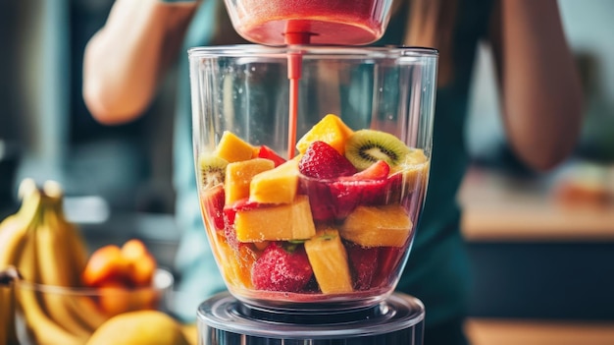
[request] What's the overall length of the kiwi slice located at [375, 148] in cm? Reply in plain English.
[reply] The physical length of the kiwi slice located at [375, 148] comes to roughly 4.4 centimeters.
[request] how wide the fruit chunk pile is in cm? Reply in plain English.
[reply] Width-wise, the fruit chunk pile comes in at 14.5 centimeters.
[request] What's the camera depth reading for the strawberry located at [281, 268] in cm? Reply in plain English.
[reply] The camera sees the strawberry located at [281, 268] at a depth of 78.1 centimeters.
[request] Let's figure out how wide the strawberry located at [281, 268] is. Measure in cm. Reply in plain English.
[reply] To grasp the strawberry located at [281, 268], the gripper must open about 3.3 centimeters.
[request] How long is the mango cube located at [276, 222], measured along its longest visible side in cm? Reply in plain English.
[reply] The object referred to as the mango cube located at [276, 222] is roughly 5.1 centimeters long.
[request] What distance separates the ripe yellow banana located at [56, 273] from the fruit chunk pile located at [312, 210] in cm? Reply in plain English.
[reply] The real-world distance between the ripe yellow banana located at [56, 273] and the fruit chunk pile located at [312, 210] is approximately 33.9 centimeters.
[request] Order the mango cube located at [276, 222] and the ripe yellow banana located at [56, 273] by distance to the camera: which is closest? Reply in plain English.
[reply] Between the mango cube located at [276, 222] and the ripe yellow banana located at [56, 273], the one more in the foreground is the mango cube.
